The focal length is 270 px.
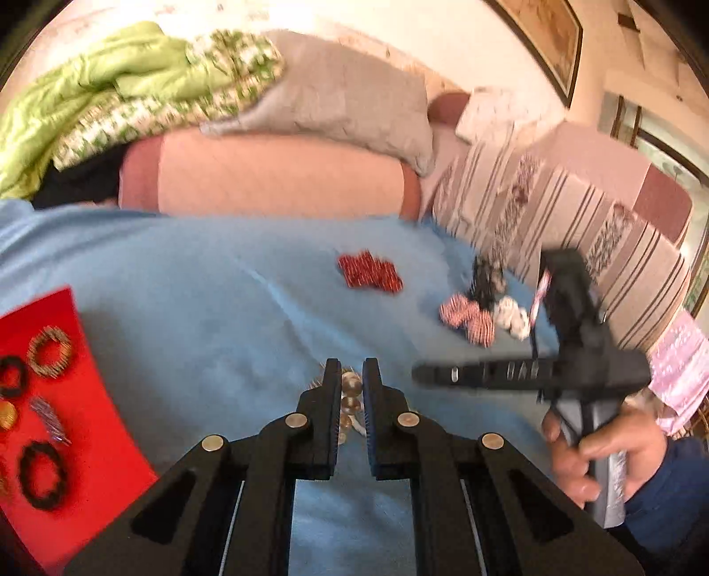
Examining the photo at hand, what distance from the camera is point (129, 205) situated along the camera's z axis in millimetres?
401

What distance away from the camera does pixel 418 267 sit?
0.517m

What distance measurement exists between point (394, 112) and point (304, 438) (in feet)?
2.679

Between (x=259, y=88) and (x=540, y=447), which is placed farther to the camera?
(x=259, y=88)

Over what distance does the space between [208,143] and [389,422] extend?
1.928ft

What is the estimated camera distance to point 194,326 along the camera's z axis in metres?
0.243

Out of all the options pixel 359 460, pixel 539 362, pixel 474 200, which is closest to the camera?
pixel 539 362

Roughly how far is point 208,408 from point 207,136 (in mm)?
521

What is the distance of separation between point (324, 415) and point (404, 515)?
13.4cm

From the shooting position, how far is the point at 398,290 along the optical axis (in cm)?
40.7

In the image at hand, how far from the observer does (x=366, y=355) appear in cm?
28.7

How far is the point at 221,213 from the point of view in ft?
1.651

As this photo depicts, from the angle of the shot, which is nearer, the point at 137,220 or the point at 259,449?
the point at 259,449

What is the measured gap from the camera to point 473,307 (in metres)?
0.381

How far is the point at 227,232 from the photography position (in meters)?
0.426

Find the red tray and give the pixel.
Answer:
(84, 399)

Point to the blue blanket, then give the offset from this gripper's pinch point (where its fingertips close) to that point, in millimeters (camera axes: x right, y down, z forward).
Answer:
(200, 319), offset (-159, -10, 122)

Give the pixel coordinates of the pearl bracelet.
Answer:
[350,401]

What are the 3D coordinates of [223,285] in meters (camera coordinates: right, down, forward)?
(-0.159, -0.014, 0.311)

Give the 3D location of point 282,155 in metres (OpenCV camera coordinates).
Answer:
(-0.156, -0.310, 0.531)
